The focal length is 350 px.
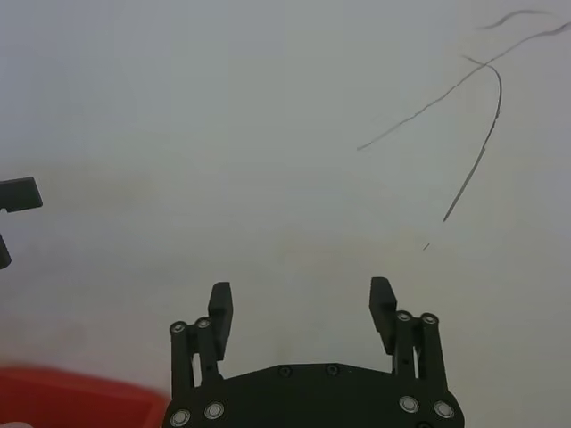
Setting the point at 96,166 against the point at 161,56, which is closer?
the point at 161,56

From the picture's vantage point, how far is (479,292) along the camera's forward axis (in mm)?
284

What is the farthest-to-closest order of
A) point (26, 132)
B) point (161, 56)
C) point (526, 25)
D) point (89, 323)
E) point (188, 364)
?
point (89, 323) > point (26, 132) > point (161, 56) > point (526, 25) > point (188, 364)

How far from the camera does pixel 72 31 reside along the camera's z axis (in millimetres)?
249

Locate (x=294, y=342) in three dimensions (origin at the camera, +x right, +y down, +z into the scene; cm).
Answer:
(0.7, 12.1, 32.7)

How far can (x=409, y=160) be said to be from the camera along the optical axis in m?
0.250

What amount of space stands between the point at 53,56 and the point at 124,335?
0.840 ft

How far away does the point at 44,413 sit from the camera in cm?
36.1

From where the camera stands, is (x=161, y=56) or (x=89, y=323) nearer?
(x=161, y=56)

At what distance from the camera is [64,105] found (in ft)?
0.880

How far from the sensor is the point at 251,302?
0.316 meters

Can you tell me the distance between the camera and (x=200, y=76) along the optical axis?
248 millimetres

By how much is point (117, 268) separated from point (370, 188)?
0.774 feet

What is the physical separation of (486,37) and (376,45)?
0.068 meters

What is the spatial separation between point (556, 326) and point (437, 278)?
0.104m

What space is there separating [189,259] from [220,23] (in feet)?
0.618

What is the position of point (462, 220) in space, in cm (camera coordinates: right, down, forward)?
(13.2, 0.5, 26.3)

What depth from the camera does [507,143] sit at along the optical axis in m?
0.236

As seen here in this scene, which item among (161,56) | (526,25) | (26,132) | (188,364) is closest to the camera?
(188,364)

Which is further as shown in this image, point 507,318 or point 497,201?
point 507,318

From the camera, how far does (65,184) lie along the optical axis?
0.292 metres

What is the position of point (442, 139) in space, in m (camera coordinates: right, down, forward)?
(0.107, -0.052, 0.241)

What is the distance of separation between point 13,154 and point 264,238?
0.219 metres
